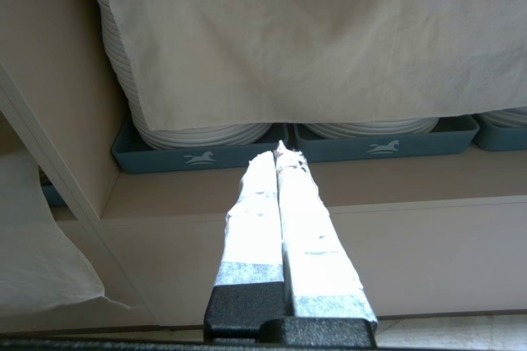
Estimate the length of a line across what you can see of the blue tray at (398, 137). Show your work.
True size ≈ 24.3 cm
Edges: (296, 143), (475, 134)
Size in pixels = sqrt((475 - 296)^2 + (143 - 134)^2) = 179 px
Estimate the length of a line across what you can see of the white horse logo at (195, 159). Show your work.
True size ≈ 3.6 cm
Edges: (185, 162), (210, 157)
Size in pixels = sqrt((210 - 185)^2 + (162 - 157)^2) = 25 px
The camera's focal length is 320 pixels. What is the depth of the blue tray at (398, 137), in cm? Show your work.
Depth = focal length * true size / size in pixels = 320 * 24.3 / 179 = 43.4 cm
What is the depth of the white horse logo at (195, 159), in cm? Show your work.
Depth = focal length * true size / size in pixels = 320 * 3.6 / 25 = 46.1 cm
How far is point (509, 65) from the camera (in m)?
0.363
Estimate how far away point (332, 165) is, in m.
0.443
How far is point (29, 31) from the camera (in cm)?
29.9
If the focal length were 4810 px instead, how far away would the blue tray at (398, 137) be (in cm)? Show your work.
Depth = focal length * true size / size in pixels = 4810 * 24.3 / 179 = 653.0 cm
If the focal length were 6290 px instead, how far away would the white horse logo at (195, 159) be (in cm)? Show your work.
Depth = focal length * true size / size in pixels = 6290 * 3.6 / 25 = 905.8 cm
